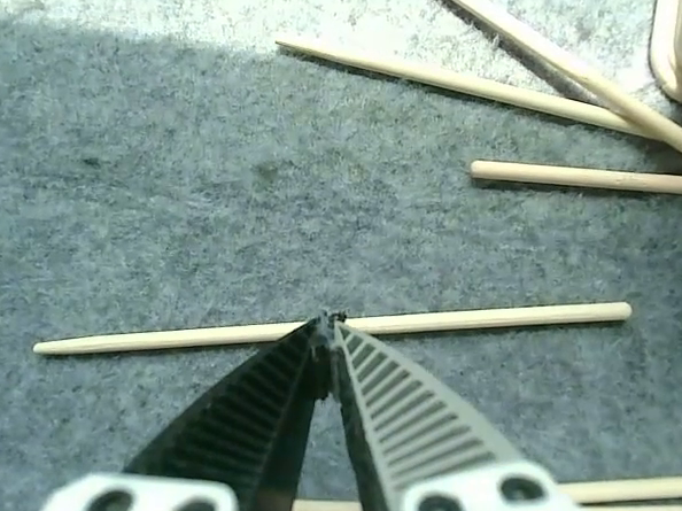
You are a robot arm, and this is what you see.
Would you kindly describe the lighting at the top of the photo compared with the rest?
Brighter at the top, shadowed elsewhere
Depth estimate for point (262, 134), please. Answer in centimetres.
18.0 cm.
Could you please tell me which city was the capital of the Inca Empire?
The capital of the Inca Empire was Cusco, in present-day Peru.
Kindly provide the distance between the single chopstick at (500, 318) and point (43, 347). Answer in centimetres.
15.1 cm.
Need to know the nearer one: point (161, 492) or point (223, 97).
Point (161, 492).
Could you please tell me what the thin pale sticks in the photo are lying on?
The sticks are lying on a grey, fuzzy, felt-like surface.
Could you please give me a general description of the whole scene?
Several slender, light-coloured sticks are spread over a grey, textured surface, with some crossing at the upper right. A gripper with two ridged, tapering fingers reaches in from the bottom, its tips meeting over one of the sticks. A curved, pale object is partly visible at the top right edge.
